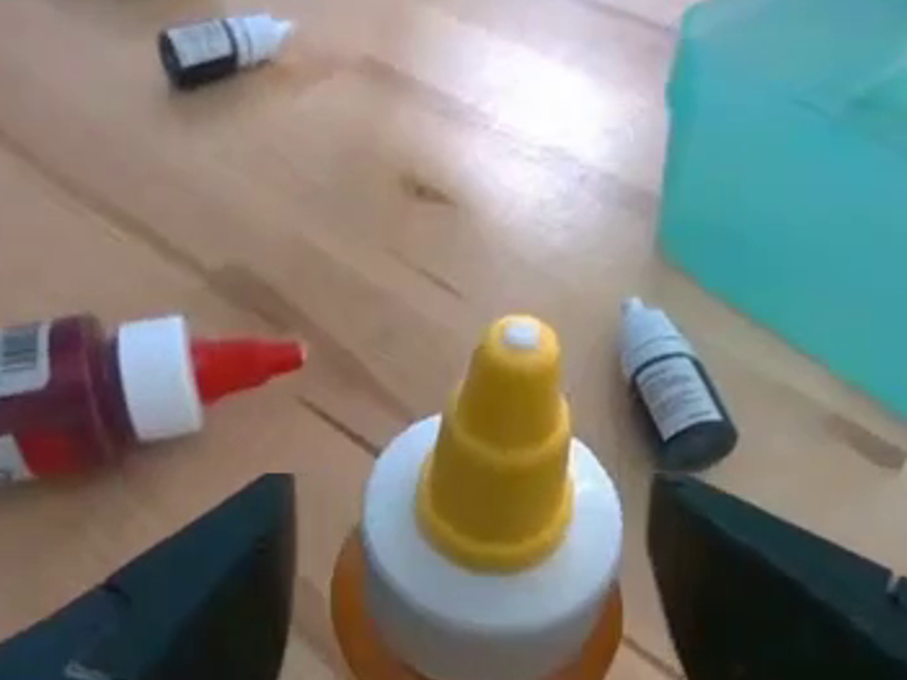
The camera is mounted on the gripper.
Judging by the image, how wide do you think the white cap located at (153, 342) is? 1.5 centimeters
How far into the scene is the orange bottle located at (476, 601), counting from the camera? 8.1 centimeters
Need the white cap located at (153, 342)'s length. 2.7 centimeters
